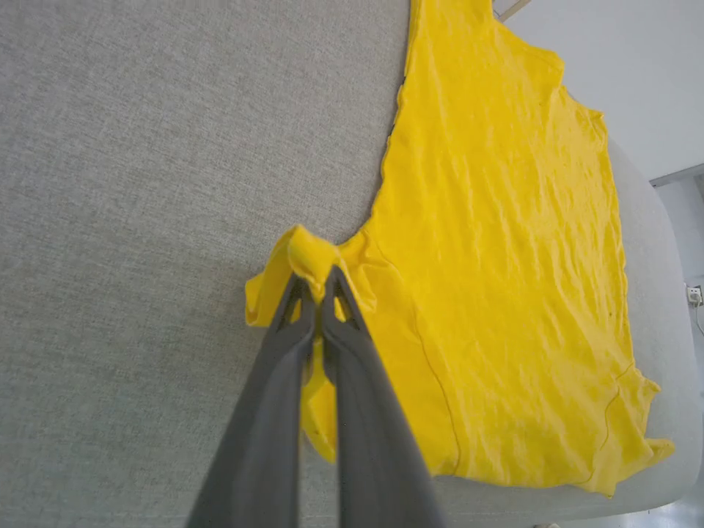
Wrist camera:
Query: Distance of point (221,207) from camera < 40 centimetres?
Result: yes
